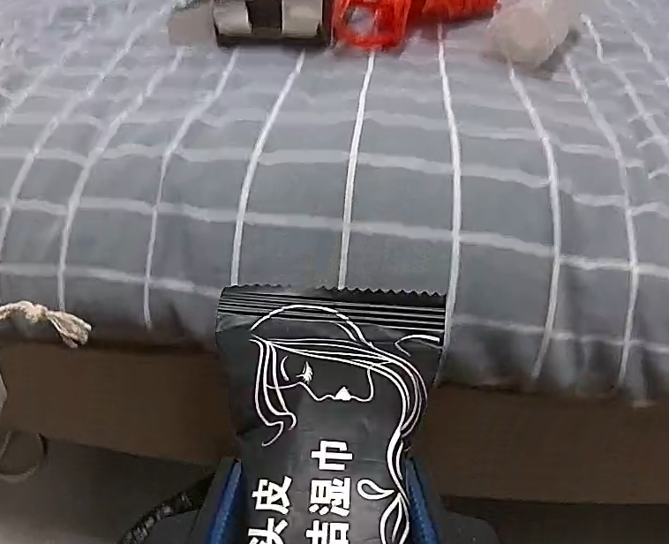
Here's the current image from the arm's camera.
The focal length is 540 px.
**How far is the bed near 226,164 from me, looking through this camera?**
approx. 26.9 cm

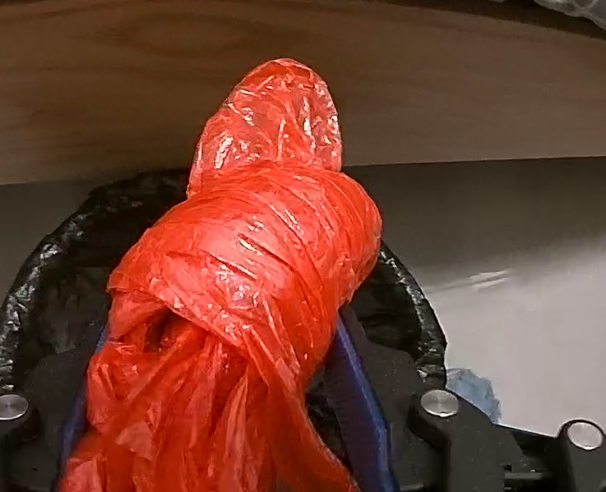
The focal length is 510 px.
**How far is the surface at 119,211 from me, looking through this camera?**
approx. 29.7 cm

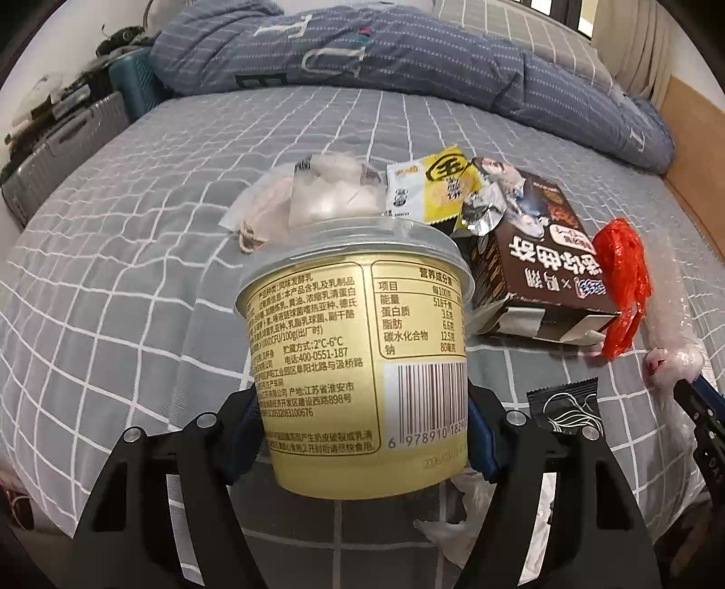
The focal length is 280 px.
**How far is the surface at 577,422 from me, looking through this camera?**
approx. 11.7 cm

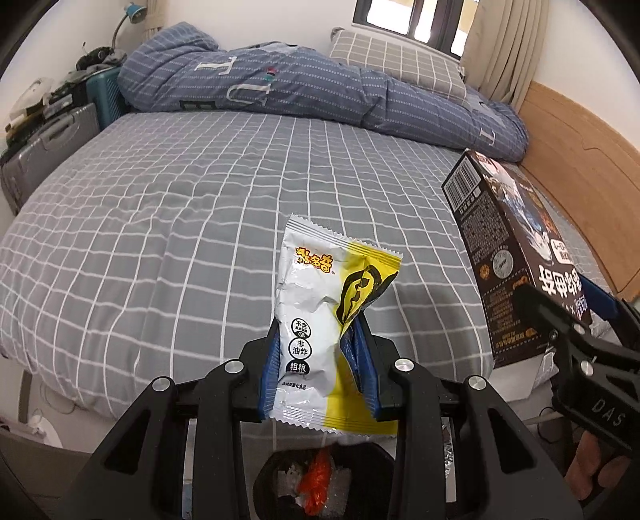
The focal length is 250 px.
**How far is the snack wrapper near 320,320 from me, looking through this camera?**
approx. 10.7 cm

